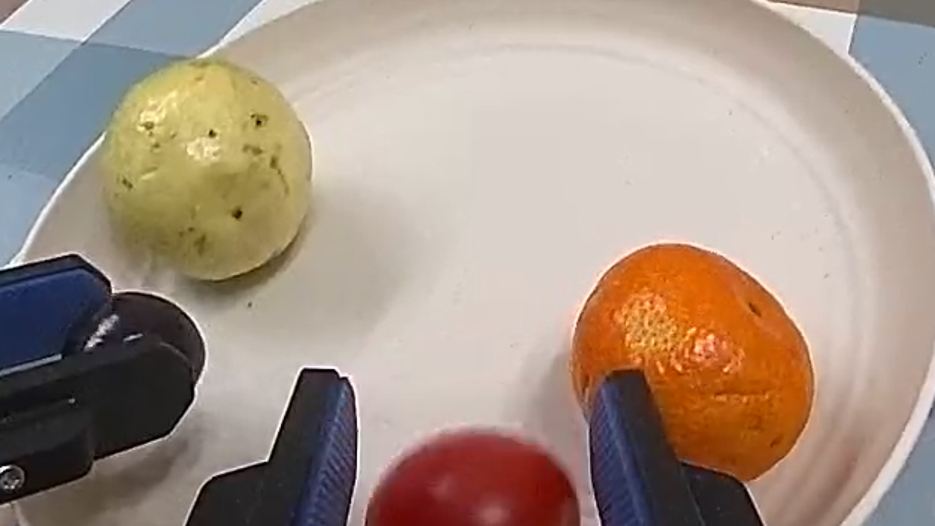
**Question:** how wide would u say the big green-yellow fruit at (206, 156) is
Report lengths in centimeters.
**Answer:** 5.3

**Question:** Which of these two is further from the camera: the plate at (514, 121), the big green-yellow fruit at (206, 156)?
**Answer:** plate

